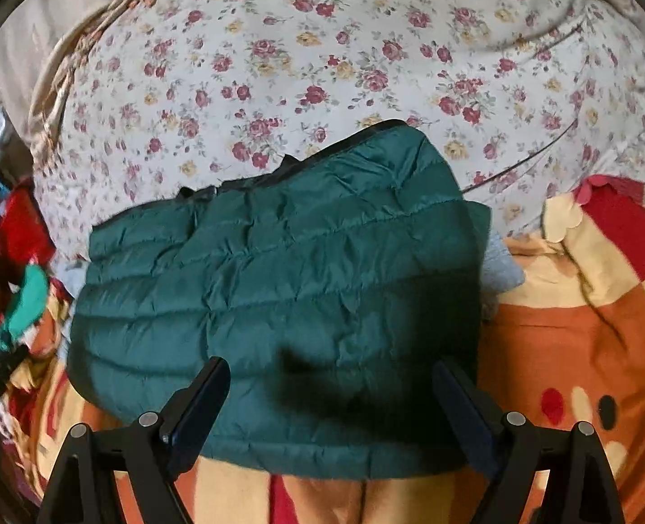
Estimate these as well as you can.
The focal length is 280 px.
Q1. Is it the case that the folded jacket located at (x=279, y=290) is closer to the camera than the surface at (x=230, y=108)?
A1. Yes.

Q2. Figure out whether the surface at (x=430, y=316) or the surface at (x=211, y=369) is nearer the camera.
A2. The surface at (x=211, y=369).

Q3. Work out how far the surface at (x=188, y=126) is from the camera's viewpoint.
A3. About 33.4 cm.

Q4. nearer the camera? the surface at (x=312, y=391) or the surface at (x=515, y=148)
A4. The surface at (x=312, y=391).

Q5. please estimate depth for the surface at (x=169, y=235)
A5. About 24.3 cm.

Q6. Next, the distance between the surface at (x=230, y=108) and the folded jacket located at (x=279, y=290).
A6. About 27.6 cm.

